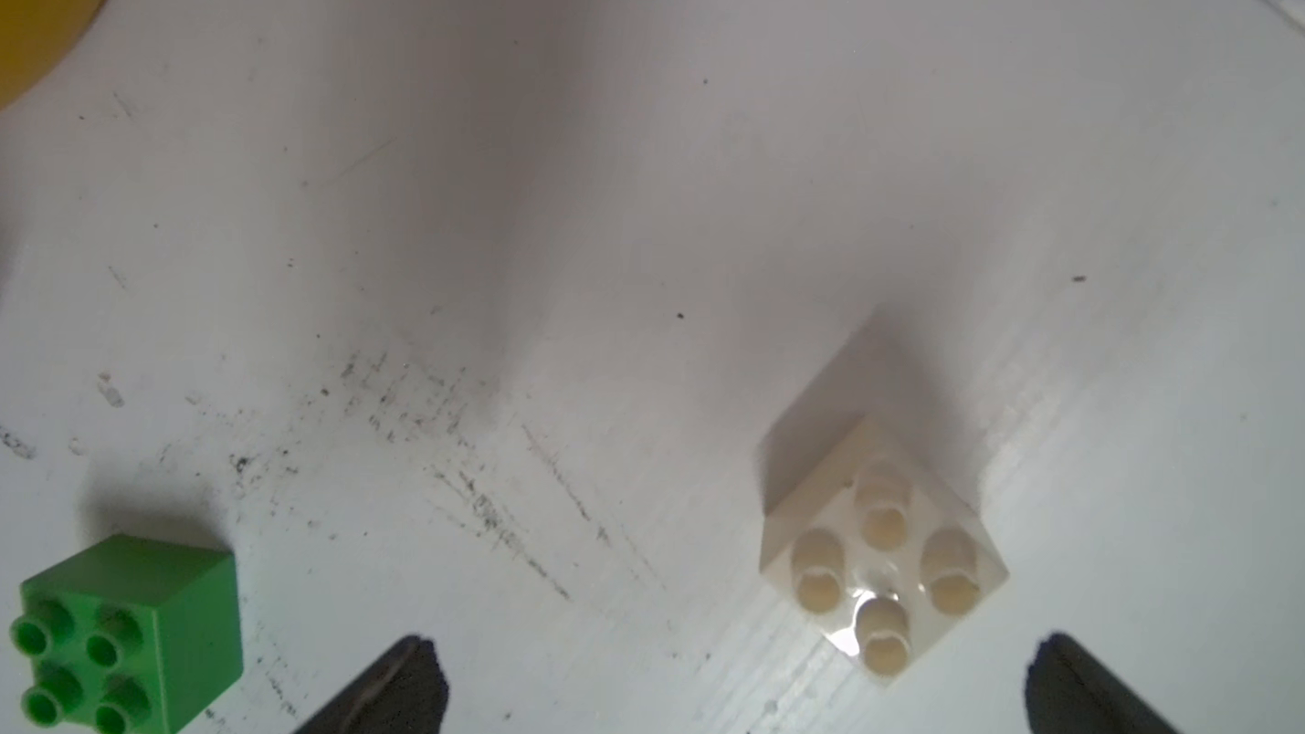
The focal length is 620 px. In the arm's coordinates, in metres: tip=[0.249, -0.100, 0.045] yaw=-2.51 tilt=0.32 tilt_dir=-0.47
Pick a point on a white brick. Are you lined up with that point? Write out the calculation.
White brick: at (883, 565)
Going straight down, the gripper lands at: (764, 540)
Gap right in the image ~ 0.023 m
Gap up in the image ~ 0.008 m (measured in the arm's xy plane; from this camera angle, the point appears below the landing spot)
Image right, in the arm's axes = (cos(yaw), sin(yaw)) = (cos(-2.51), sin(-2.51)) = (-0.807, -0.590)
Image up, in the arm's axes = (-sin(yaw), cos(yaw)) = (0.590, -0.807)
Move = gap right * image right + gap up * image up = 0.023 * (-0.807, -0.590) + 0.008 * (0.590, -0.807) = (-0.014, -0.020) m
New position = tip + move = (0.249, -0.100) + (-0.014, -0.020) = (0.235, -0.120) m
Distance to move = sqrt((-0.014)**2 + (-0.020)**2) = 0.024 m
Lined up (within 0.02 m)? 0.024 >= 0.02, so no
